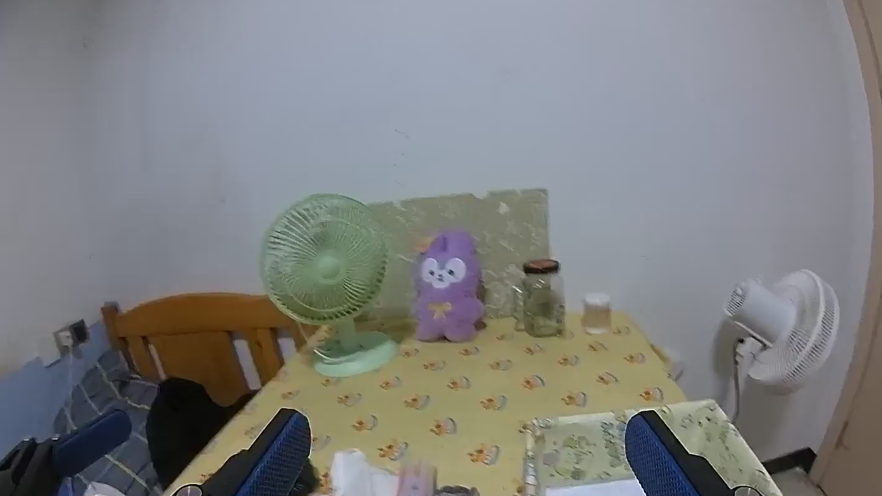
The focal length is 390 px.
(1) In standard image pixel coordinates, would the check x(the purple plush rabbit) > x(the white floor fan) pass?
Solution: No.
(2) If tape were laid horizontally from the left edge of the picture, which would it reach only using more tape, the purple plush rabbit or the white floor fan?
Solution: The white floor fan.
